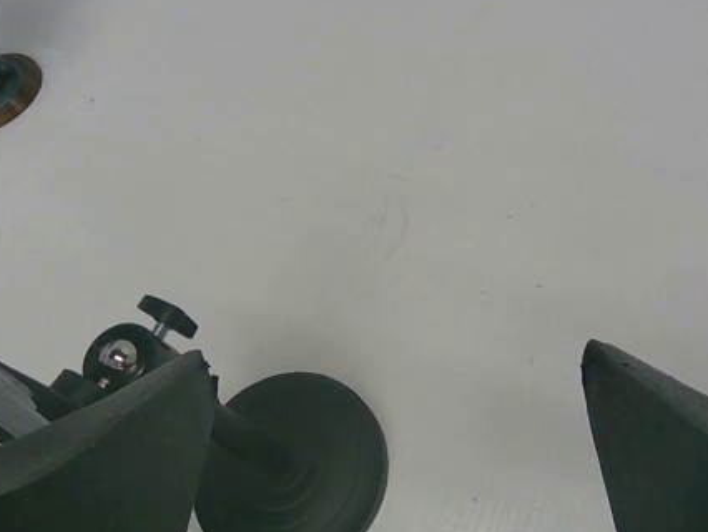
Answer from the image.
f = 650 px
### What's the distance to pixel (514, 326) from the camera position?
Around 379 millimetres

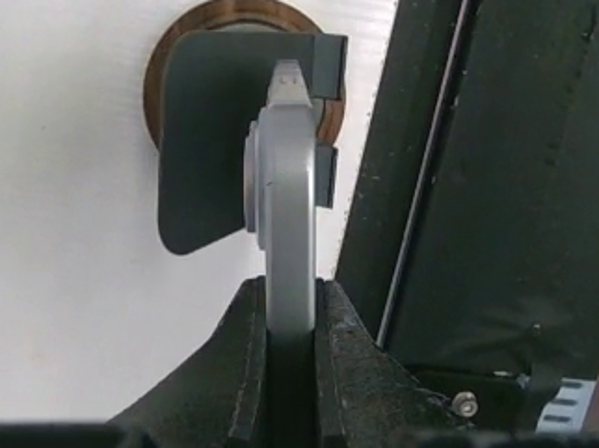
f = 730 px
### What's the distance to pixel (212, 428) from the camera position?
Around 77 millimetres

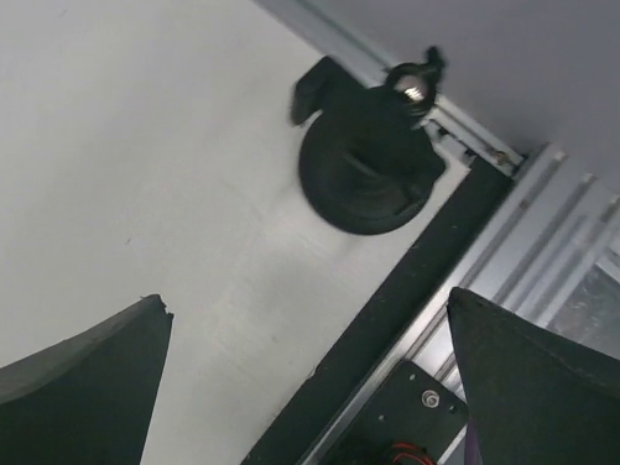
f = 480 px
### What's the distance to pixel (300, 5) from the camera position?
Around 406 millimetres

